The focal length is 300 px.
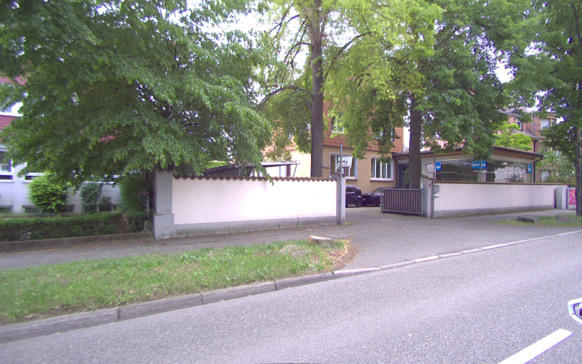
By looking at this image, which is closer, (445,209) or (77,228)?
(77,228)

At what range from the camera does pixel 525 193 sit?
2026 centimetres

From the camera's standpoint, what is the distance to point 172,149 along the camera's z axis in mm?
6919

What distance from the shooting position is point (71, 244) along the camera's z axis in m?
7.46

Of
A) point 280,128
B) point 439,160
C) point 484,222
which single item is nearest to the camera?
point 484,222

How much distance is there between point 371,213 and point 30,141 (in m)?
13.7

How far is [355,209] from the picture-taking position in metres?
18.0

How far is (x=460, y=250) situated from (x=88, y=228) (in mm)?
9985

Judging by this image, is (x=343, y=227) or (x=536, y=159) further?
(x=536, y=159)

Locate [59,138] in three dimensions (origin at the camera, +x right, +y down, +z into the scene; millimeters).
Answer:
(-5849, -1110, 7472)

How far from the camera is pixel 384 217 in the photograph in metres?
13.6

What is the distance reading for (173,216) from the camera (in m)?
8.70

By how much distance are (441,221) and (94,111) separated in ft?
42.3

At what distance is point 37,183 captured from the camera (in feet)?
51.3

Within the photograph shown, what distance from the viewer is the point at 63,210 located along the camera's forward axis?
1762cm

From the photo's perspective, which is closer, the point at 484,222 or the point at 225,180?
the point at 225,180

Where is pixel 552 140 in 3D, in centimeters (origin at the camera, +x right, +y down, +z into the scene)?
(1362, -222, 1569)

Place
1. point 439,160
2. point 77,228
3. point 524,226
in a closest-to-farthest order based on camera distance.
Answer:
point 77,228, point 524,226, point 439,160

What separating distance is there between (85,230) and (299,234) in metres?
5.84

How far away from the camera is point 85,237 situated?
7630mm

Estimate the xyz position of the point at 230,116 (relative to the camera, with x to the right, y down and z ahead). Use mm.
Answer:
(-1758, -1827, 8322)

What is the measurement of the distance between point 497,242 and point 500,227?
3.53 m

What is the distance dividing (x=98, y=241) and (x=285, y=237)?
496cm
